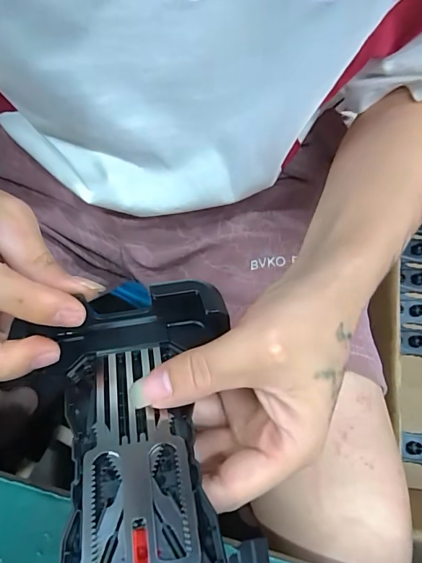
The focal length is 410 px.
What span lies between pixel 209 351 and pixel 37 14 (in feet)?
0.712

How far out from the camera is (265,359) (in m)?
0.154

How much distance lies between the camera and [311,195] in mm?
391

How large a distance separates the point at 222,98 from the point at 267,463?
0.230 m

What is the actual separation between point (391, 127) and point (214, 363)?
21.2 centimetres

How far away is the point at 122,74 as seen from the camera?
28.3 cm

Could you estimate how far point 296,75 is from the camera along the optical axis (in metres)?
0.252

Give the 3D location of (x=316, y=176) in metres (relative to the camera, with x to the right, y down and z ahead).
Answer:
(0.095, -0.091, 0.393)

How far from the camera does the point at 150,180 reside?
363 mm

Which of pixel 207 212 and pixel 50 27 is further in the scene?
pixel 207 212

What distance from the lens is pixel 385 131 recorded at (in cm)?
28.6

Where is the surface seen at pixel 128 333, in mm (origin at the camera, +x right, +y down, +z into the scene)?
(-43, 28, 203)

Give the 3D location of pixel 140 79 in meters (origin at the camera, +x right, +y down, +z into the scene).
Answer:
(-0.048, -0.129, 0.286)

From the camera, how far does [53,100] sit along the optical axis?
295mm

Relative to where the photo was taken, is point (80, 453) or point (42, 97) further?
point (42, 97)

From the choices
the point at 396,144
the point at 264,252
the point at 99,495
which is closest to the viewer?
the point at 99,495

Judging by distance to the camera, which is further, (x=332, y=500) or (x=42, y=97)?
(x=42, y=97)

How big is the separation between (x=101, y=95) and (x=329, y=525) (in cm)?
31.4

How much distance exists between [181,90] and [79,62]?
66 millimetres

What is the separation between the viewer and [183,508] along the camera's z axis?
0.482ft

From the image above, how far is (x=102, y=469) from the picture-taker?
15.8 centimetres

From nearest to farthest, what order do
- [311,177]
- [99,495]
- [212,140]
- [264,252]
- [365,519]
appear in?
[99,495]
[365,519]
[212,140]
[264,252]
[311,177]

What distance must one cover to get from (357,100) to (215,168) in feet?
0.363
